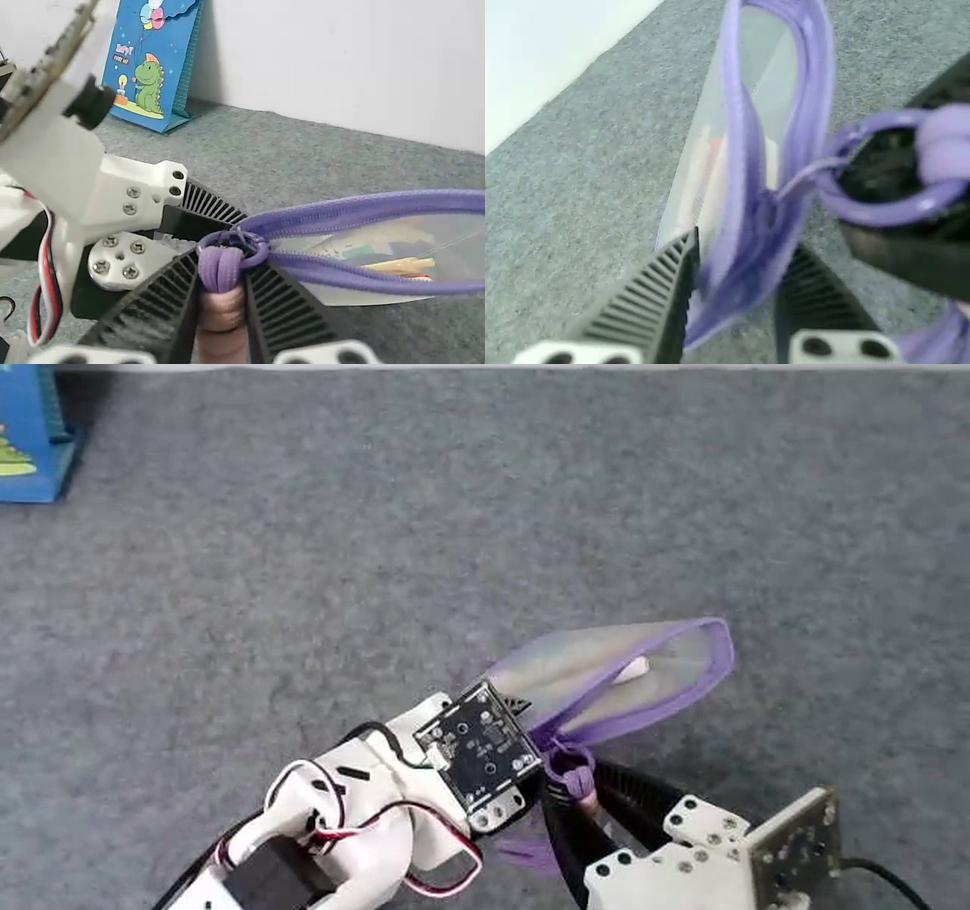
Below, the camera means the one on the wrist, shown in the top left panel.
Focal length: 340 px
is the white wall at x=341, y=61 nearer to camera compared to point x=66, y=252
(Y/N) N
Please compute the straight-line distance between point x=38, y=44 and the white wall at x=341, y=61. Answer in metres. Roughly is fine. Best guess: 0.84 metres.
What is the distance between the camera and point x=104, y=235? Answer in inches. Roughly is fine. 6 inches, roughly.
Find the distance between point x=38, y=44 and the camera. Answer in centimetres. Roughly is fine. Looks like 92 centimetres.
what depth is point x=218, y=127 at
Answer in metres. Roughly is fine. The camera is 0.61 metres from point x=218, y=127.
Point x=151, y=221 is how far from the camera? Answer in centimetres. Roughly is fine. Roughly 15 centimetres.
